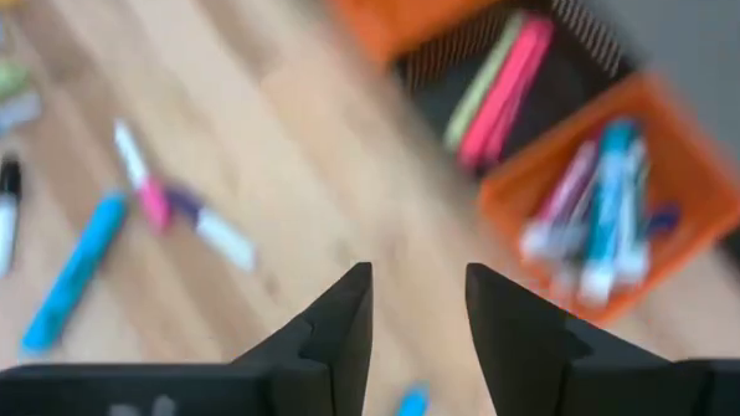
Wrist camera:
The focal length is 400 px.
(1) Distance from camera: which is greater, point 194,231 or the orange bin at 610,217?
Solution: point 194,231
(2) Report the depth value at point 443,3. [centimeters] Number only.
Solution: 33.9
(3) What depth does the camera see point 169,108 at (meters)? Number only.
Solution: 0.326
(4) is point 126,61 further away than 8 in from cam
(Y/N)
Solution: Y.
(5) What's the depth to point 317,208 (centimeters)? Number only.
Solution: 31.3
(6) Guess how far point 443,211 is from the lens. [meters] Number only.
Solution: 0.312
